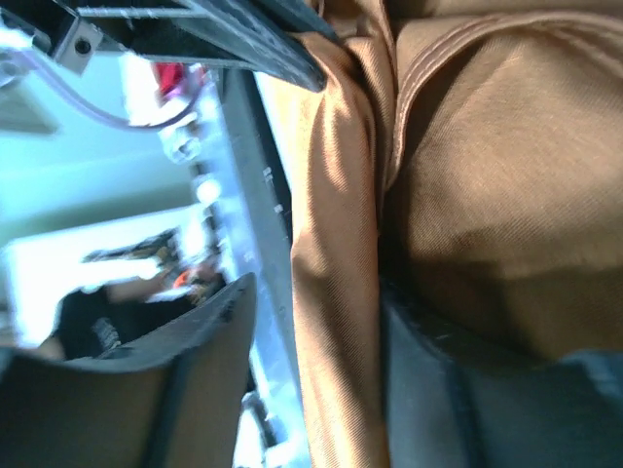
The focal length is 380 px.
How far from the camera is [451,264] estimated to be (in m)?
0.114

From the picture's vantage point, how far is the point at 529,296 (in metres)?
0.092

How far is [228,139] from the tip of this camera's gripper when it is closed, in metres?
0.277

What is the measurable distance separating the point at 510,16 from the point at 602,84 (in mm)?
25

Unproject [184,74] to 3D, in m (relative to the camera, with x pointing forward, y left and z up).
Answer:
(0.677, 0.229, 0.276)

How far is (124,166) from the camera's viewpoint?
1.609 meters

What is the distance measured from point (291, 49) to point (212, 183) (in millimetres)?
639

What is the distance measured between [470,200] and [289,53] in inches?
2.65

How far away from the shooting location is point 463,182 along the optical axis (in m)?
0.104

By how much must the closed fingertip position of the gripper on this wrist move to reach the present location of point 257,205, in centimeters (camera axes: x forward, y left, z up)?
(19.0, 4.9, 4.1)

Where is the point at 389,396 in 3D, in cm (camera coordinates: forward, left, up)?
(10.9, -2.1, -4.7)

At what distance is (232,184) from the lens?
1.569ft

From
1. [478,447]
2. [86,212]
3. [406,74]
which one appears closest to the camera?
[478,447]

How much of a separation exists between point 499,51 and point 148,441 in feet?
0.339

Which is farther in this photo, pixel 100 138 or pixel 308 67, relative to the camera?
pixel 100 138

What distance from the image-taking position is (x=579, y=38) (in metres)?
0.071

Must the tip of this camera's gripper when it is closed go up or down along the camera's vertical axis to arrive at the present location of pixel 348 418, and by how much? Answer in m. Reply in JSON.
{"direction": "down", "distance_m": 0.043}

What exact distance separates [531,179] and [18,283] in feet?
7.179

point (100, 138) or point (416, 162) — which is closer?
point (416, 162)

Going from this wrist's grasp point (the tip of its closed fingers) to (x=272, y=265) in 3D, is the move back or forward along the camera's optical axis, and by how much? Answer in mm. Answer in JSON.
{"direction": "forward", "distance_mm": 189}

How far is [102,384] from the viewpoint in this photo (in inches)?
1.87

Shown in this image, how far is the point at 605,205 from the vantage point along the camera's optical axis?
7.2 cm

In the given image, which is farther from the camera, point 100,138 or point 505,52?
point 100,138

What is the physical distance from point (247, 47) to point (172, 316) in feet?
3.138

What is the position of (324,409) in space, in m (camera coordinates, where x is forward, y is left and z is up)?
(0.128, -0.003, -0.059)

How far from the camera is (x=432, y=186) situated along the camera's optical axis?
0.116 meters

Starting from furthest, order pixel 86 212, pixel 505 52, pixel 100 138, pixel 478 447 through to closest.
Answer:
1. pixel 86 212
2. pixel 100 138
3. pixel 505 52
4. pixel 478 447
